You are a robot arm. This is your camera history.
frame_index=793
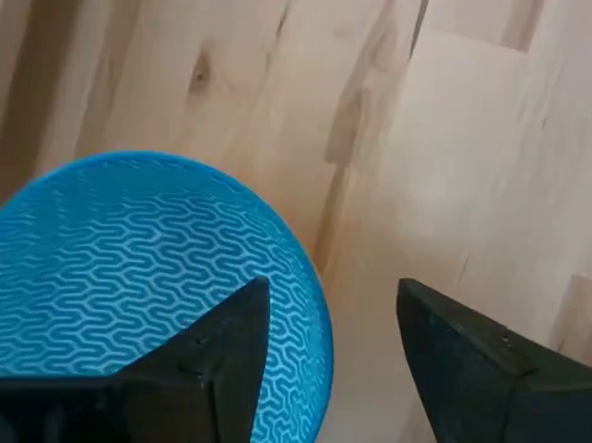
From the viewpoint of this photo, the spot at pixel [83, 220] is 13.6 cm away.
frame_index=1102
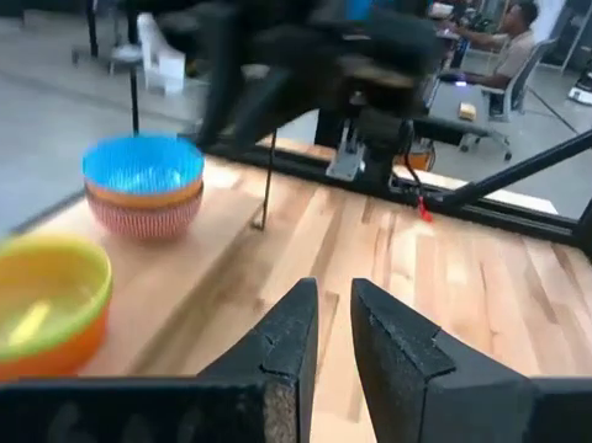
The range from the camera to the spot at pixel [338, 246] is 55.1 cm.
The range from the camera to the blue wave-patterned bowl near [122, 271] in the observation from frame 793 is 14.4 cm.
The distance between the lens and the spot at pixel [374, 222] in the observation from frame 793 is 17.1 cm.
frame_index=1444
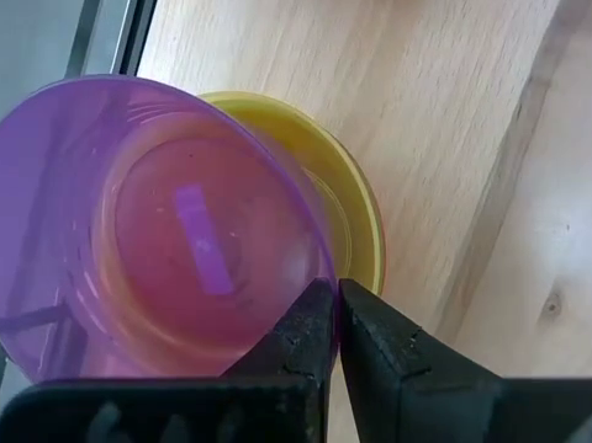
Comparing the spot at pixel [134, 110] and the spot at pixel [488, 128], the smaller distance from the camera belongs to the spot at pixel [134, 110].
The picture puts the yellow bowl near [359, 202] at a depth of 14.5 cm.
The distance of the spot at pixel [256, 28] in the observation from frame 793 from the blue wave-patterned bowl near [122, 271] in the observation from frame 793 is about 11.5 cm.
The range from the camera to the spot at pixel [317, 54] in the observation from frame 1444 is 19.5 cm.
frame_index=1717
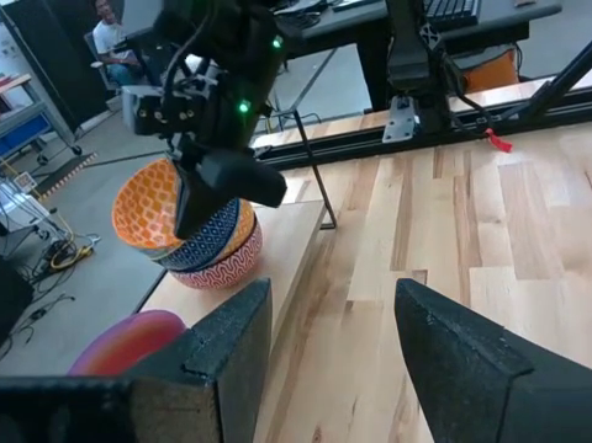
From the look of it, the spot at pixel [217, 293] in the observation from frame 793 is 14.6 cm from the camera.
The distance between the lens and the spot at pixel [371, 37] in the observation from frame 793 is 16.7 cm.
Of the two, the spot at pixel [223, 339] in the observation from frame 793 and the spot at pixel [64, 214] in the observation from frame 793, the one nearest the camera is the spot at pixel [223, 339] in the observation from frame 793.
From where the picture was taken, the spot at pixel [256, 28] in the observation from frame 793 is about 17.3 cm away.
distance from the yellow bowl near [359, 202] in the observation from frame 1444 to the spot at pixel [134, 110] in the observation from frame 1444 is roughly 8.1 cm
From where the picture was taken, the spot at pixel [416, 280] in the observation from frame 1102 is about 51.1 cm away.
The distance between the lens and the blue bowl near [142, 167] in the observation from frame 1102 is 44.2 cm.
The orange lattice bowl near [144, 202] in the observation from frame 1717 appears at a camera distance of 42.1 cm.
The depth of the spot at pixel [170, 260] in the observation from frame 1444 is 13.9 cm.
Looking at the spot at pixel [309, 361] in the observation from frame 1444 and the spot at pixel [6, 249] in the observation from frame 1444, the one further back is the spot at pixel [6, 249] in the observation from frame 1444.
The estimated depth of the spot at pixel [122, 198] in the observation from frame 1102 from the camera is 36.3 cm.
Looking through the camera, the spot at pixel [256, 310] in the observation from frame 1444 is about 13.4 cm away.
